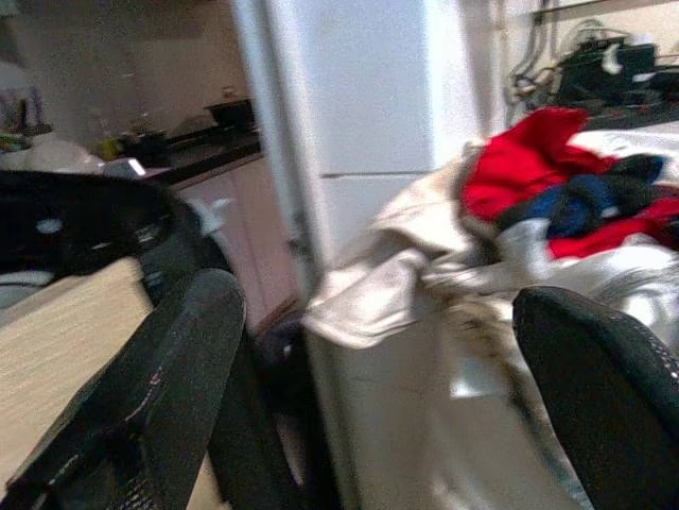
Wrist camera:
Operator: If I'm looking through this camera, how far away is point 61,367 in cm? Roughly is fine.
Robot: The depth is 30 cm.
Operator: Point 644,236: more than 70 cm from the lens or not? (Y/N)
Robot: N
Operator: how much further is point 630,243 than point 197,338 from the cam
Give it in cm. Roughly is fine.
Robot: Point 630,243 sits 23 cm further back.
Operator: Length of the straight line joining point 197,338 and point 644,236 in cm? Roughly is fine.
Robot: About 34 cm.
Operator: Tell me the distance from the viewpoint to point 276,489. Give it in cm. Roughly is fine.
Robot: The depth is 54 cm.
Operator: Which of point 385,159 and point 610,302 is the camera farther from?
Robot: point 385,159
